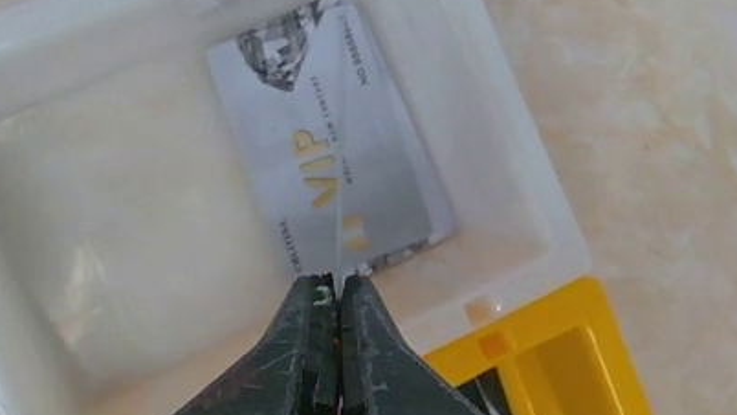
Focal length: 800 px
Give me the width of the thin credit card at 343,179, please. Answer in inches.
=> 2.3 in
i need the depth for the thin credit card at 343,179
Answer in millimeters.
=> 278 mm
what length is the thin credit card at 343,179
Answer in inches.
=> 3.6 in
